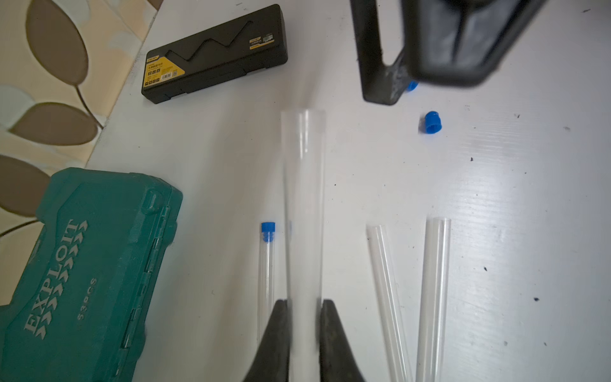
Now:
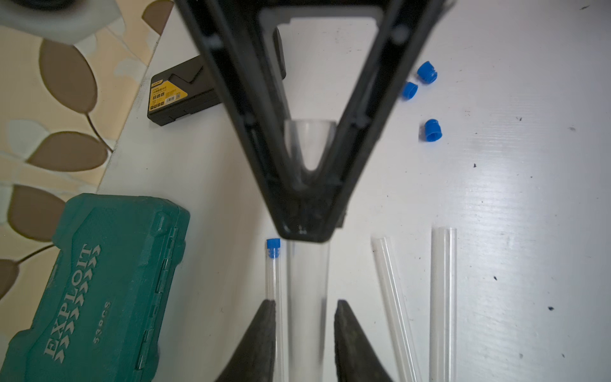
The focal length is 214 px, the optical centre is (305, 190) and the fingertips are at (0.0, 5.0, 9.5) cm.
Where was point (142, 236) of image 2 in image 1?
[132, 213]
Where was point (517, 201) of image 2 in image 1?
[511, 196]
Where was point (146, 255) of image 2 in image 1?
[136, 232]
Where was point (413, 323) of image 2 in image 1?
[404, 310]
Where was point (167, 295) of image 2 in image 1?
[157, 275]
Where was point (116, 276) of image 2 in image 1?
[104, 253]
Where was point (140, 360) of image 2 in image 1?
[126, 338]
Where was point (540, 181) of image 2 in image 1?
[534, 177]
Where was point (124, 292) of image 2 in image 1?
[111, 269]
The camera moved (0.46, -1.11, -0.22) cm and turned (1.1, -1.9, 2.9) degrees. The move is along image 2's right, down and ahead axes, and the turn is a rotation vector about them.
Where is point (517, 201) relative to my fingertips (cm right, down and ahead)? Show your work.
In image 1: (511, 196)
Lens distortion: small
Corrected for the turn = (511, 196) rotated by (-1.1, 1.9, -2.9) degrees = (525, 189)
Parallax in y = 189 - 201 = -12 px
Pixels from centre = 189 - 190 = -1 px
Depth = (focal length * move down - pixels from centre * move ahead) / parallax = (214 * (-1.11) - (-1) * (-0.22)) / (-12) = (-237.54 - 0.22) / (-12) = -237.76 / (-12) = 19.8 cm
Right of the camera ≈ 19.8 cm
Down from the camera ≈ 1.0 cm
Offset = (right, down, depth) - fingertips = (19.8, 1.0, 19.8) - (0.0, 5.0, 9.5) = (19.8, -4.0, 10.3) cm
If I closed now, would that point be between the fingertips? no
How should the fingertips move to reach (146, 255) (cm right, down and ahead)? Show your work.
In image 1: (136, 232)
Lens distortion: small, but non-square pixels can throw off triangulation
Estimated depth ≈ 24.3 cm
Right of the camera ≈ -18.0 cm
Down from the camera ≈ 6.9 cm
Offset = (right, down, depth) - fingertips = (-18.0, 6.9, 24.3) - (0.0, 5.0, 9.5) = (-18.0, 1.9, 14.8) cm
If I closed now, would that point be between the fingertips? no
